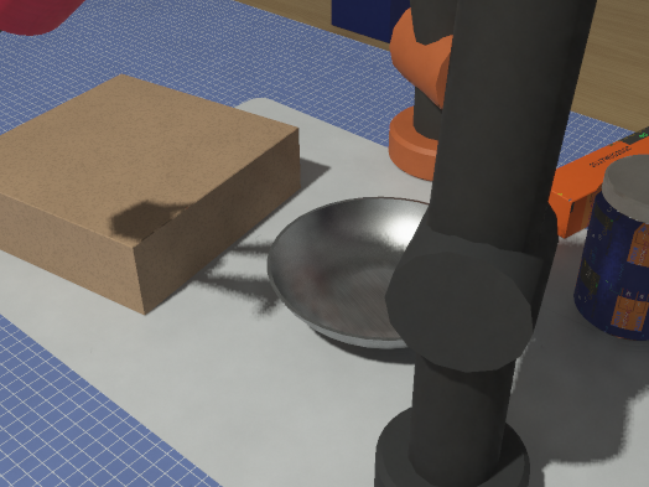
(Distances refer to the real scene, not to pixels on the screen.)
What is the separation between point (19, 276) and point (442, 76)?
0.401 metres

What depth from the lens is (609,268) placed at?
0.596 m

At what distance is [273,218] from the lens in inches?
29.99

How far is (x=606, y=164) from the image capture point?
2.488 feet

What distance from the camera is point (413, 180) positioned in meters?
0.814

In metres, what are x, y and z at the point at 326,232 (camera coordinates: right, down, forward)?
(0.002, -0.009, 0.700)

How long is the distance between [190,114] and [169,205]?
154 millimetres

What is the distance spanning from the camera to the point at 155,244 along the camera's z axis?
25.07 inches

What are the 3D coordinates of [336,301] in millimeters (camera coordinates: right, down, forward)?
(9, 46, 660)

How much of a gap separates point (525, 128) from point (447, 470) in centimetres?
21.9

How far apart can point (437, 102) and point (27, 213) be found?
0.364 m

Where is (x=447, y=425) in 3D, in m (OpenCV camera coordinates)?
(0.066, 0.098, 0.446)

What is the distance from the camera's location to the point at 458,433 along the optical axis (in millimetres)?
446

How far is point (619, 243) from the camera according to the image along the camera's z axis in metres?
0.580

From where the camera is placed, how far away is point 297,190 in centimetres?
79.9

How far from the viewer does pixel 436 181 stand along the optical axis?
1.243 feet
